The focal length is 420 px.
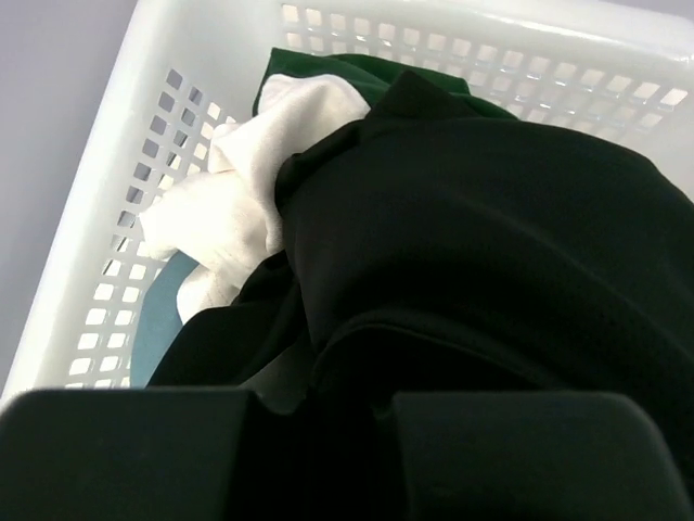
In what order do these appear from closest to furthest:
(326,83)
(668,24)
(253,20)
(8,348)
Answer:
(326,83), (668,24), (253,20), (8,348)

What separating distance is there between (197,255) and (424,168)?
97mm

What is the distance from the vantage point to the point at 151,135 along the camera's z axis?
0.572 feet

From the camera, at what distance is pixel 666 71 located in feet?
0.51

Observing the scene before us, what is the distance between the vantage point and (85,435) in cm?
3.2

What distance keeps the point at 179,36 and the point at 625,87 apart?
179 mm

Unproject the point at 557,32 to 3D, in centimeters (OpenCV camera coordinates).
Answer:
(8.0, -8.9, 16.0)

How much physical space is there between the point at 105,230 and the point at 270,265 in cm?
8.3

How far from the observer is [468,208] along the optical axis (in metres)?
0.08

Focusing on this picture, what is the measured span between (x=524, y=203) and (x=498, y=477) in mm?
64

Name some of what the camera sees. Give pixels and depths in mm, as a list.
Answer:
- white basket (103,206): 164 mm
- black garment (488,250): 75 mm

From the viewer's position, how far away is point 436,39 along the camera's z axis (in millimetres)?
169

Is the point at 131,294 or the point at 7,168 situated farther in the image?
the point at 7,168

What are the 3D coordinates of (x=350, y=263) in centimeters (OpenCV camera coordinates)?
(0.0, 0.0, 8.5)

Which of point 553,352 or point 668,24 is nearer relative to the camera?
point 553,352

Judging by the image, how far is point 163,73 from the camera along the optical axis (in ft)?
0.56

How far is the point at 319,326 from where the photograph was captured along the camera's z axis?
0.09m

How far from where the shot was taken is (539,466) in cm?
3.0
